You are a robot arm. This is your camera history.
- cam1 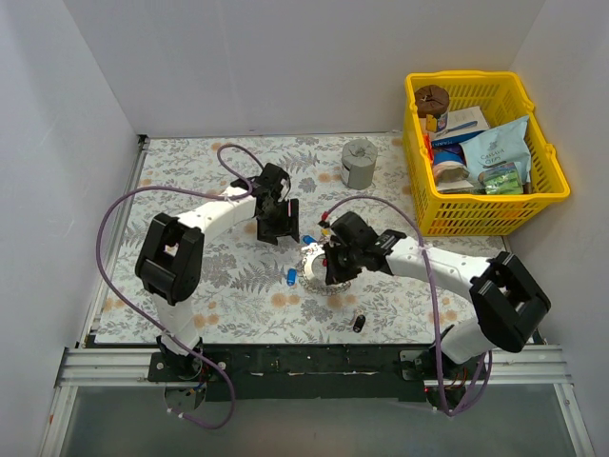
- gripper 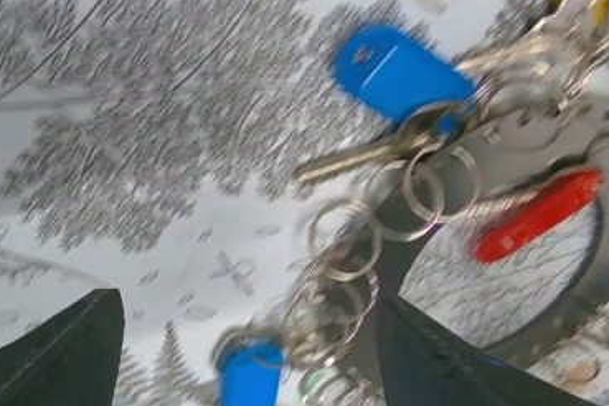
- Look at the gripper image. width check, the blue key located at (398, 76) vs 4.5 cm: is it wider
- no
